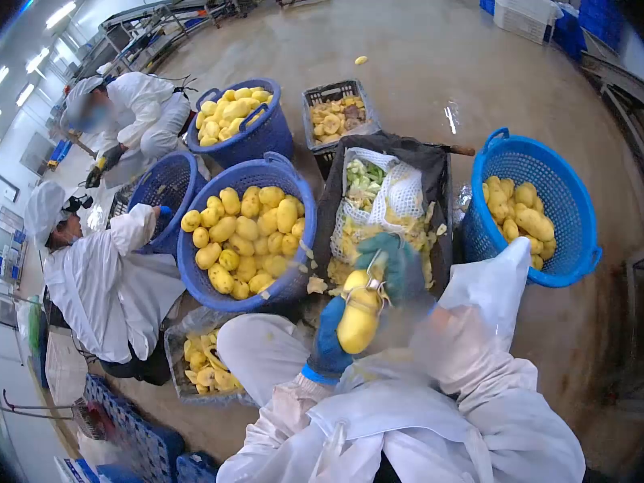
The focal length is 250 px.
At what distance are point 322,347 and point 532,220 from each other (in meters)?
0.685

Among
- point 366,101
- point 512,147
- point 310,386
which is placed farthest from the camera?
point 366,101

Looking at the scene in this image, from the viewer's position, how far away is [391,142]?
65.5 centimetres

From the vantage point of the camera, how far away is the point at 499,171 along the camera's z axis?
2.191ft

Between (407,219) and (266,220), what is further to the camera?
(266,220)

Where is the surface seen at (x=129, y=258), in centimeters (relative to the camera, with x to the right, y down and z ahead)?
(-65.6, 5.2, 65.8)

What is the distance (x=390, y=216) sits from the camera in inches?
27.42

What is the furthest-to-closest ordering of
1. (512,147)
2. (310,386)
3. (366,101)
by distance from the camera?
(366,101)
(512,147)
(310,386)

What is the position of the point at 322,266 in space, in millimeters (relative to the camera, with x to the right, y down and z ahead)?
(1, 74, 737)

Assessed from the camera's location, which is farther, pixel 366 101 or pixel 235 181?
pixel 366 101

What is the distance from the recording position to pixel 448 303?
436 mm

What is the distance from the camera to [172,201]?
109.0 centimetres

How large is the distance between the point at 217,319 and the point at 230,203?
380mm

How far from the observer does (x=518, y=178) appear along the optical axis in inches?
26.40

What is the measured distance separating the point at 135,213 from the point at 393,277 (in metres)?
0.751

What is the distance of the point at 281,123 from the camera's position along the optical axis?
0.957 m

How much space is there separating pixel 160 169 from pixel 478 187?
1.204 metres

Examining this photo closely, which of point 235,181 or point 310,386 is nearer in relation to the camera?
point 310,386

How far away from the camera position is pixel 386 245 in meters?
0.342

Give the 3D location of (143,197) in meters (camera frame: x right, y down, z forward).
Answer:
(-0.835, -0.211, 0.928)

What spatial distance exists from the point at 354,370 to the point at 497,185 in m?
0.711

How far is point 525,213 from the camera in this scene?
21.52 inches

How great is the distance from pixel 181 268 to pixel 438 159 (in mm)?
809
